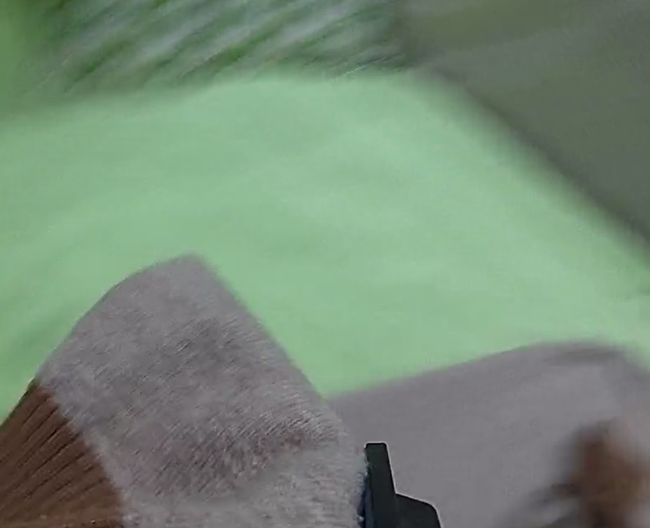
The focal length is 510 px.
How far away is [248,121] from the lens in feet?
1.288

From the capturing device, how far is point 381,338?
294 millimetres

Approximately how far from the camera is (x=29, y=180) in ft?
0.881

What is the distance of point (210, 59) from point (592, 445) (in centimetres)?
41.9

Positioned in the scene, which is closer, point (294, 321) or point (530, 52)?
point (294, 321)

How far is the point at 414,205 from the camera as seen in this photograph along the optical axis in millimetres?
393

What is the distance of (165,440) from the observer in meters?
0.099

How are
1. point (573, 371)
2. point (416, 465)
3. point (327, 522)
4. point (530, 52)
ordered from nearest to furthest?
point (327, 522) → point (416, 465) → point (573, 371) → point (530, 52)

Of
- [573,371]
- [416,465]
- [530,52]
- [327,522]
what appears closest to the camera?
[327,522]

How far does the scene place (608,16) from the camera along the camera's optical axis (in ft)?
1.338

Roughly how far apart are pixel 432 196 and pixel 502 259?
0.076 meters

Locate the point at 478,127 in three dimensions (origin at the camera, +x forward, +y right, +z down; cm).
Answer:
(52.4, 16.3, -15.0)

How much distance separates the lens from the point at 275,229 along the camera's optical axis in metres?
0.321

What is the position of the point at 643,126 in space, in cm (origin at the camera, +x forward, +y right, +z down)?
(42.8, 31.2, -14.6)

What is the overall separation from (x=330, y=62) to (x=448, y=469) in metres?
0.377

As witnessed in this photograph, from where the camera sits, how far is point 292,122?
1.345ft

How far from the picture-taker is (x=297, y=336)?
26.9 cm

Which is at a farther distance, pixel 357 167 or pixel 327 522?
pixel 357 167

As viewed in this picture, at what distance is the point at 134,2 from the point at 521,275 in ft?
1.272

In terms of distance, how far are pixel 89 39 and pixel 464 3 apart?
37.7 centimetres

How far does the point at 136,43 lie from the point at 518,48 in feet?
1.218

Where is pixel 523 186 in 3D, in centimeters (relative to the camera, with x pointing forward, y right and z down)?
(48.2, 19.6, -8.1)
